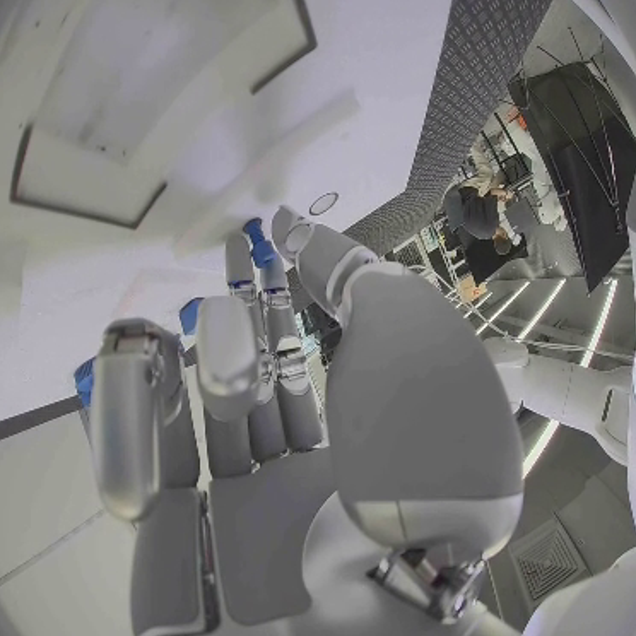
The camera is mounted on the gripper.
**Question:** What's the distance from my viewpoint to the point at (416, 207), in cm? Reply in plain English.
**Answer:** The z-distance from the camera to the point at (416, 207) is 32.1 centimetres.

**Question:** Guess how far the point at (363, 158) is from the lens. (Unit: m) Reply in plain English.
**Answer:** The camera sees the point at (363, 158) at a depth of 0.130 metres.

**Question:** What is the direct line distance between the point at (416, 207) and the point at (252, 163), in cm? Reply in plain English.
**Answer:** The segment joining the point at (416, 207) and the point at (252, 163) has a length of 30.6 centimetres.

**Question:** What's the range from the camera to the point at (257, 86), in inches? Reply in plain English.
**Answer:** From the lens, the point at (257, 86) is about 2.1 inches away.

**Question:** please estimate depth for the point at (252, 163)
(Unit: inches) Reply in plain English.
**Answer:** The point at (252, 163) appears at a camera distance of 3.4 inches.

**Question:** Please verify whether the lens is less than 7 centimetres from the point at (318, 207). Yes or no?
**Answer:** No.

